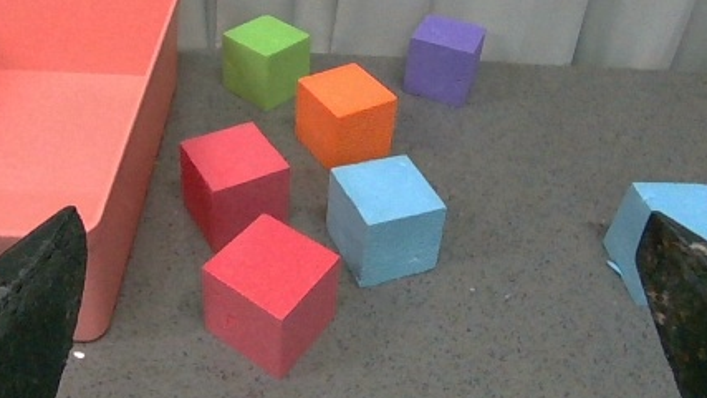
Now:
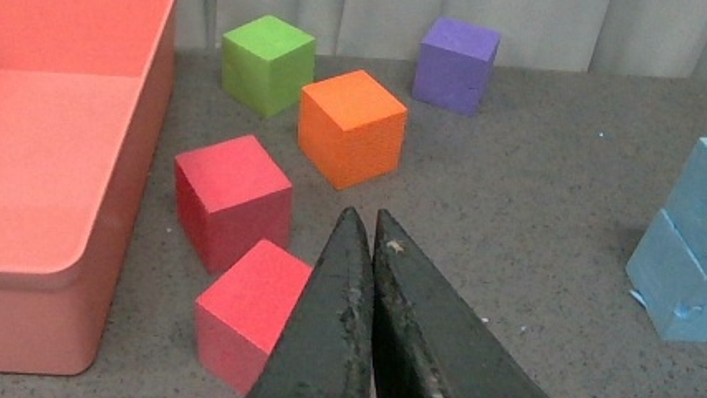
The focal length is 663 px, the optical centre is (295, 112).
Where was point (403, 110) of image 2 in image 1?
[394, 99]
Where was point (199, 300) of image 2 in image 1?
[205, 267]
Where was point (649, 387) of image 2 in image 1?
[624, 346]
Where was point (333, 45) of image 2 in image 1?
[328, 43]
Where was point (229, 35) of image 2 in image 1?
[229, 34]
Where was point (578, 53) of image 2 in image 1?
[561, 47]
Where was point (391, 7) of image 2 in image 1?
[382, 6]
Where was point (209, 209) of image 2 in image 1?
[213, 188]
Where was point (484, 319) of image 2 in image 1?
[471, 288]
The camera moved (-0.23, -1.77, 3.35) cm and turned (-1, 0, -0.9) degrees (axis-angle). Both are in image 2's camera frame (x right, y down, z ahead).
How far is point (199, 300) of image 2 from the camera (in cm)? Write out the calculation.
In image 1: (205, 267)
Lens distortion: small
Corrected for the turn = (205, 267) rotated by (1, 0, 0.9) degrees = (203, 253)
Parallax in y = 253 - 300 = -47 px
Pixels from centre = 253 - 112 = 141 px
Depth = (focal length · move down - pixels from centre · move ahead) / parallax = (663 · (-1.77) - 141 · 3.35) / (-47) = (-1173.51 - 472.35) / (-47) = -1645.86 / (-47) = 35.0 cm
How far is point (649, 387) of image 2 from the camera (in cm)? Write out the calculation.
In image 1: (624, 346)
Lens distortion: small
Corrected for the turn = (624, 346) rotated by (1, 0, 0.9) degrees = (618, 338)
Parallax in y = 338 - 387 = -49 px
Pixels from centre = 338 - 112 = 226 px
Depth = (focal length · move down - pixels from centre · move ahead) / parallax = (663 · (-1.77) - 226 · 3.35) / (-49) = (-1173.51 - 757.1) / (-49) = -1930.61 / (-49) = 39.4 cm
